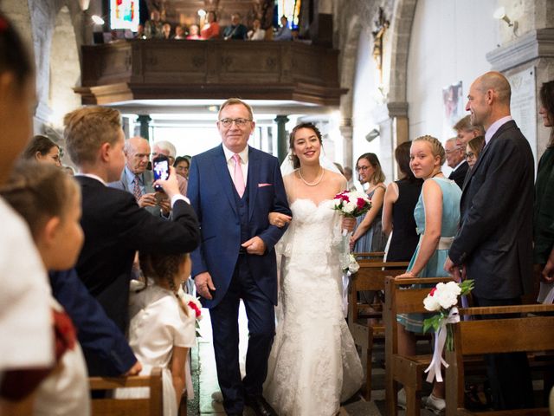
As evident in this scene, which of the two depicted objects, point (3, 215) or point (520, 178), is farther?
point (520, 178)

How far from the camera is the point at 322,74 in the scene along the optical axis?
16.4 m

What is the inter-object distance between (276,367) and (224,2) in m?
18.5

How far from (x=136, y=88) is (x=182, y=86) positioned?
105 cm

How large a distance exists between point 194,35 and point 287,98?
480 centimetres

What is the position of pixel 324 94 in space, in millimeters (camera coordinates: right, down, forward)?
(1176, -2838, 16391)

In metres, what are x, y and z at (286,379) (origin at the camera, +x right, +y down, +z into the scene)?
(0.06, 1.11, 4.27)

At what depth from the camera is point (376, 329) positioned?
187 inches

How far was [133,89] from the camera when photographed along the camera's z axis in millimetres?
15070

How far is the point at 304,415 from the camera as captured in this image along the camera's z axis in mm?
4051

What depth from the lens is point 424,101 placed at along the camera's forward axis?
1195cm

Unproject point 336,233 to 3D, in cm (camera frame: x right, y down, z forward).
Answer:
(42, 18, 467)

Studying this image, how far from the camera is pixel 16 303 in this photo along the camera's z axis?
2.96 feet

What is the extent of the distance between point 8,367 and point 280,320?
3.68 m

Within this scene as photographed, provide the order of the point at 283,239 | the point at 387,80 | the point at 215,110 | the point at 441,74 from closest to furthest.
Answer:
the point at 283,239 → the point at 441,74 → the point at 387,80 → the point at 215,110

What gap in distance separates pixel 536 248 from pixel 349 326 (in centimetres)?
171

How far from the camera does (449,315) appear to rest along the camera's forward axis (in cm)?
325

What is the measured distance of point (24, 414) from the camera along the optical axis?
99 cm

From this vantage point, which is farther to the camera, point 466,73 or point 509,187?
point 466,73

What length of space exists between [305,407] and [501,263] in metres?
1.50

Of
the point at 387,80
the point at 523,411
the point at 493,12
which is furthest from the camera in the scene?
the point at 387,80

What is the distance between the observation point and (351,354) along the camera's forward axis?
4.65 meters
